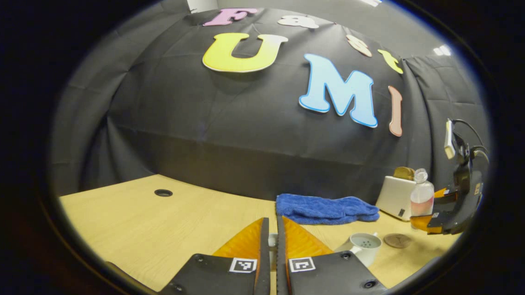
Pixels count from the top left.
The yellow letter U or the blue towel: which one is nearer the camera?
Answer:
The blue towel.
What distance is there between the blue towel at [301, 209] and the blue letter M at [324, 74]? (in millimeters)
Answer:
Approx. 586 mm.
